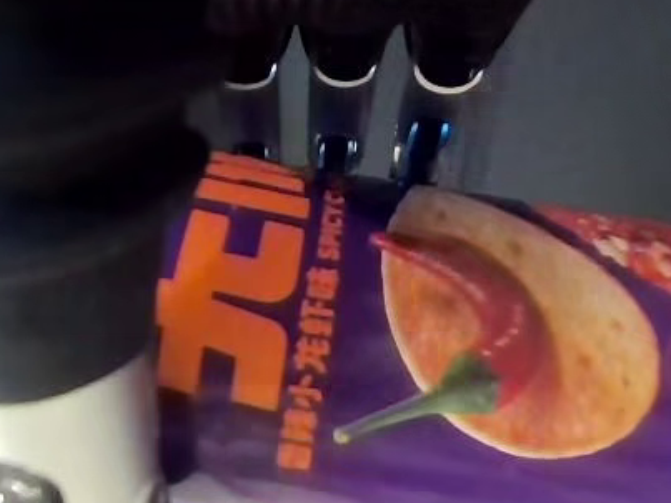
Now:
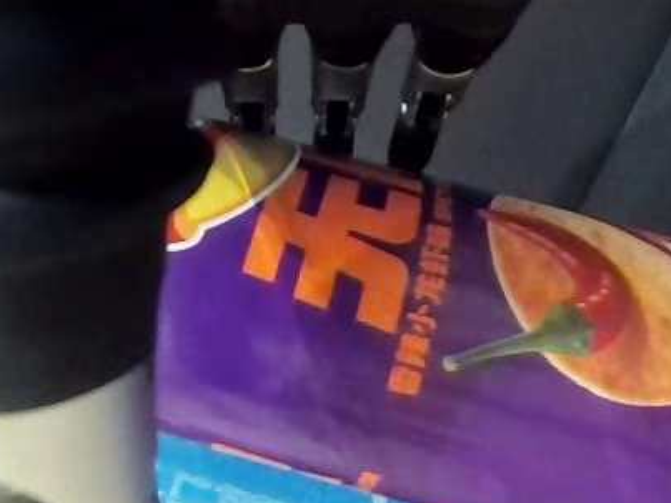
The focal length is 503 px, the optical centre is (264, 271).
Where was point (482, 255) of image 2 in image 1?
moved
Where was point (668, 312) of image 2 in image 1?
moved
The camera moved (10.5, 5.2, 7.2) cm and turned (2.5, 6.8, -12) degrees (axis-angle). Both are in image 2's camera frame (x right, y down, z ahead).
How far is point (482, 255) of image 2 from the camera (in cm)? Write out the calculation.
Match in image 1: it moved, so can't triangulate
Depth ~ 9.5 cm
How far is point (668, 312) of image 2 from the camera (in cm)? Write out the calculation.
Match in image 1: it moved, so can't triangulate
Depth ~ 9.2 cm
